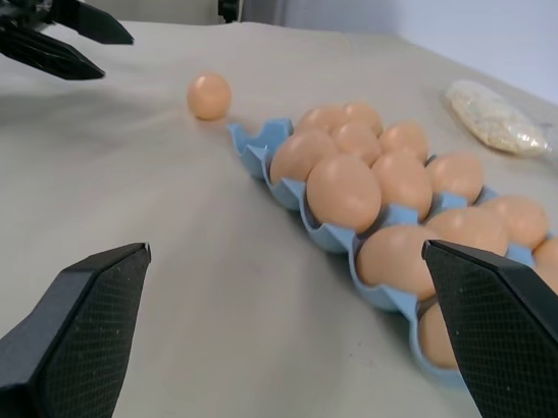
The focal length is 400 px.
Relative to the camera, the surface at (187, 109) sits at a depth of 38.6 cm.
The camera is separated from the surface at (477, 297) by 7.9 cm.
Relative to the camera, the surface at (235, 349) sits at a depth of 18.1 cm.
